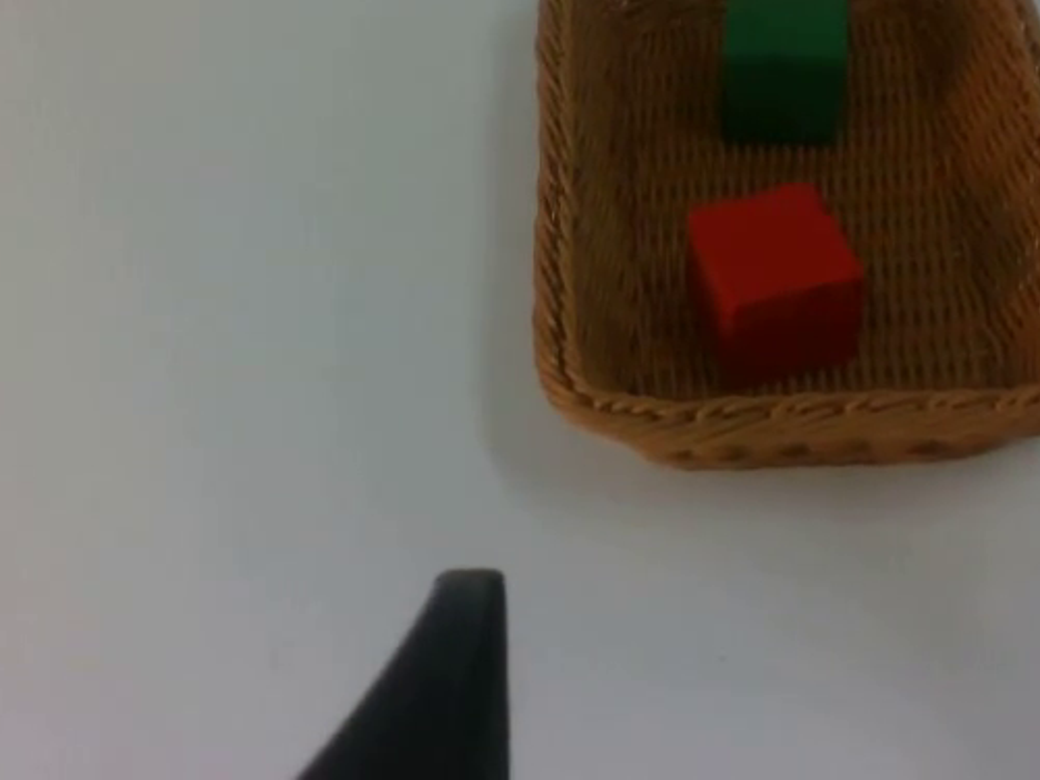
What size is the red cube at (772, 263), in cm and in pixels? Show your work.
Real size ≈ 6.7 cm
Opposite edges: (755, 195), (799, 372)
Apparent size = √((799 - 755)² + (372 - 195)²) = 182 px
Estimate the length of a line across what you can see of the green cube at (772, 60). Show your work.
Real size ≈ 4.8 cm
Opposite edges: (723, 60), (845, 60)
Apparent size = 845 - 723 = 122 px
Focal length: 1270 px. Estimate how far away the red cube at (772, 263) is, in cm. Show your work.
Distance from the camera = focal length × real size / apparent size = 1270 × 6.7 / 182 = 46.8 cm
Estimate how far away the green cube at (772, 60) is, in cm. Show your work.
Distance from the camera = focal length × real size / apparent size = 1270 × 4.8 / 122 = 50.0 cm
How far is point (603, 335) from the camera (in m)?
0.47
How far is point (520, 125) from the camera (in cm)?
58.8
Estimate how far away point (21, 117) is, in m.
0.62
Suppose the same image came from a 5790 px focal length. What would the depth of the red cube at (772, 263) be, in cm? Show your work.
Distance from the camera = focal length × real size / apparent size = 5790 × 6.7 / 182 = 213.1 cm
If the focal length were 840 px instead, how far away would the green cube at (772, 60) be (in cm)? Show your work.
Distance from the camera = focal length × real size / apparent size = 840 × 4.8 / 122 = 33.0 cm
